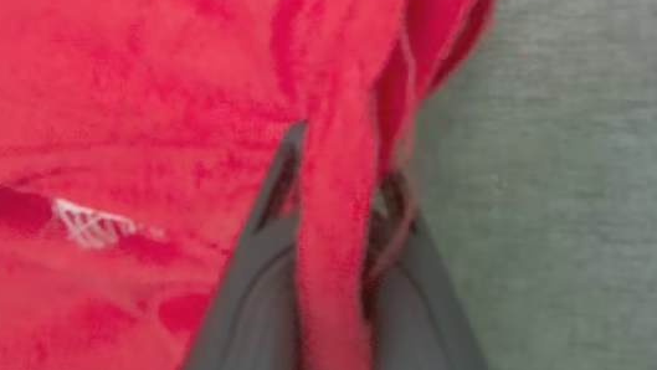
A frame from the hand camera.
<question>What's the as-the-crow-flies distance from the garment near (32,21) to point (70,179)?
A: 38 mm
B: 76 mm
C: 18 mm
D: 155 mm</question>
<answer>A</answer>
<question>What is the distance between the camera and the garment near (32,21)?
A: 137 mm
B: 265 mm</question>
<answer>A</answer>
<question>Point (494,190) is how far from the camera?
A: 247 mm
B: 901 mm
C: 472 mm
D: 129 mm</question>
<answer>D</answer>
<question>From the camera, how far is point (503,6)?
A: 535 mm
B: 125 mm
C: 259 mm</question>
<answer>B</answer>
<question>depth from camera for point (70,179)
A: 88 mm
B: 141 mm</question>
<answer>B</answer>
